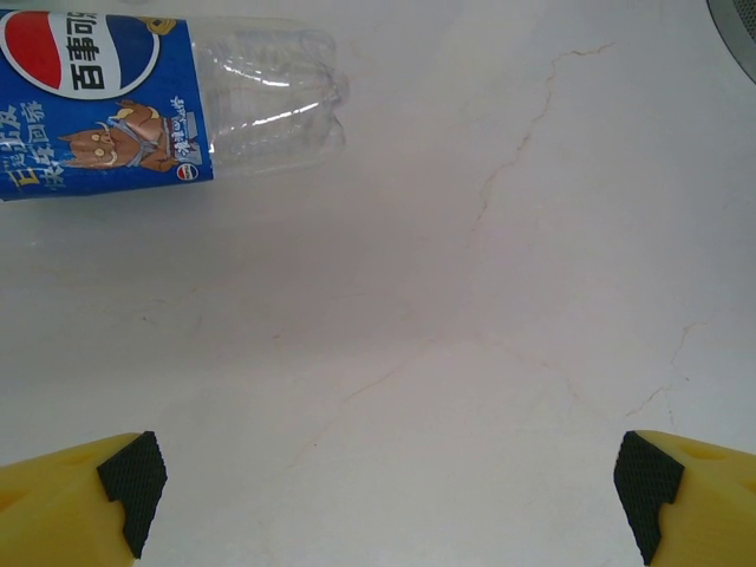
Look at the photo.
Please tell me how far I should go up or down in the gripper frame to center on the blue-labelled bottle at x=154, y=93.
Options: 6.1 centimetres down | 6.1 centimetres up
6.1 centimetres up
How far in front of the tool tip does the blue-labelled bottle at x=154, y=93 sit along the tool axis, ignoring sideways offset?
Options: 3.7 centimetres | 12.1 centimetres | 21.8 centimetres | 6.7 centimetres
12.1 centimetres
Is the blue-labelled bottle at x=154, y=93 left or right of the gripper, and by how much?
Options: 8.8 centimetres to the left | 8.8 centimetres to the right
8.8 centimetres to the left
